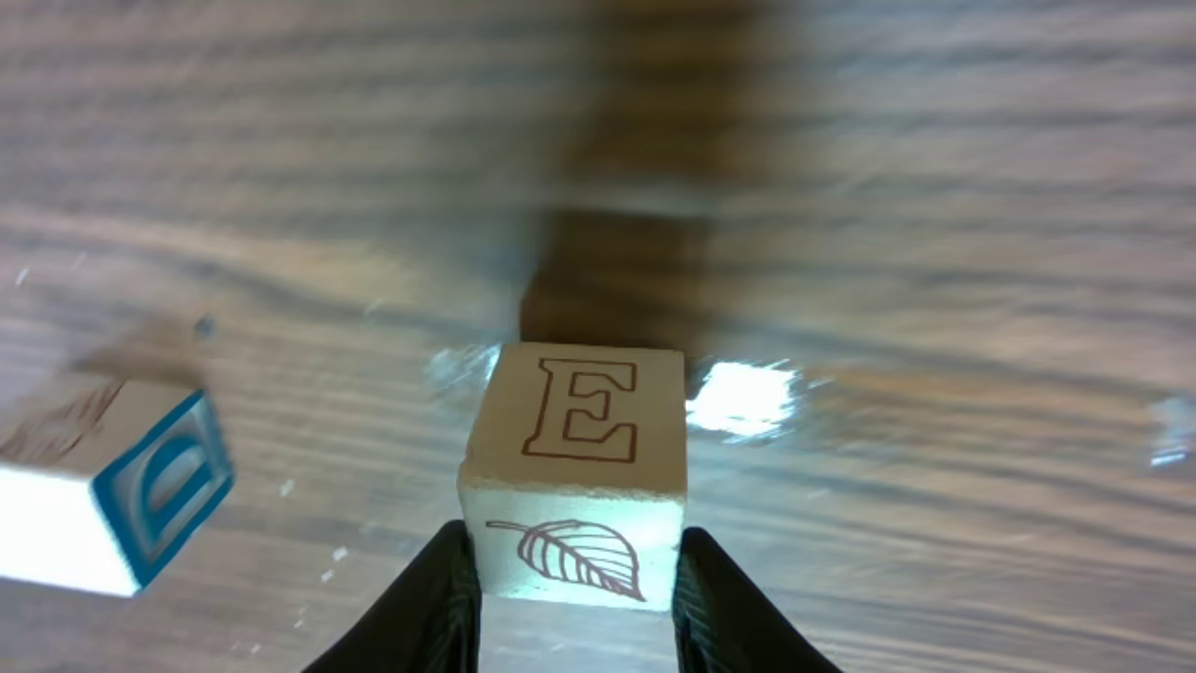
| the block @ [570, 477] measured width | 3.0 cm. |
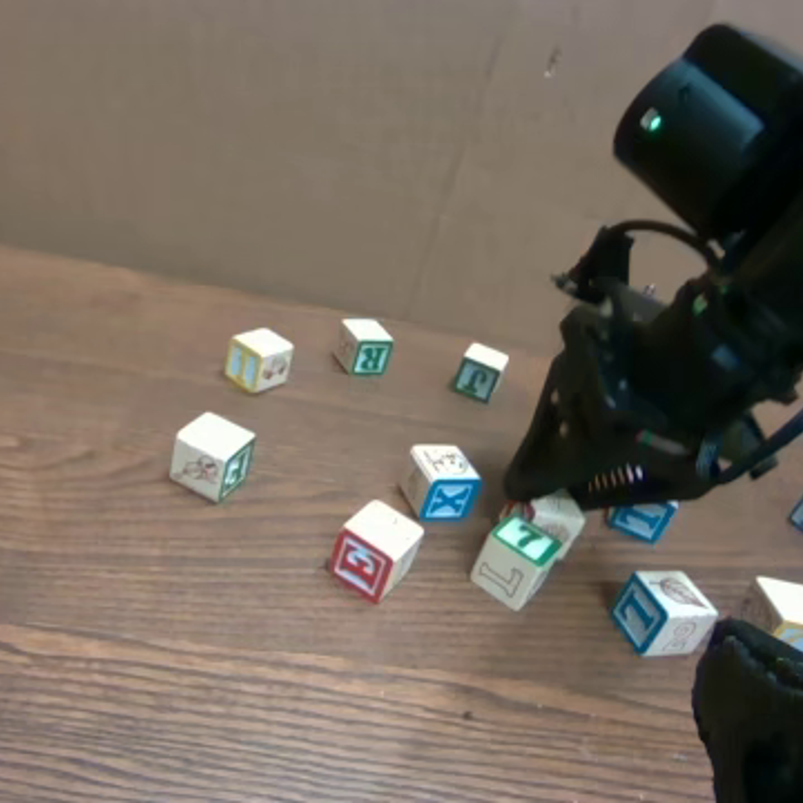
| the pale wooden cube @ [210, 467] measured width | 4.0 cm. |
